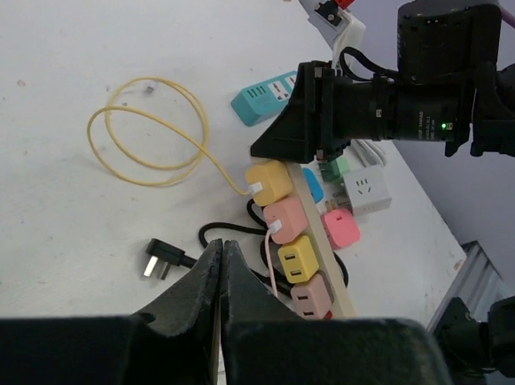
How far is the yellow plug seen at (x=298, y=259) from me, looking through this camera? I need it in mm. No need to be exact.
358

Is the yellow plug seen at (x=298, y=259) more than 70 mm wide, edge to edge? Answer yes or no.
No

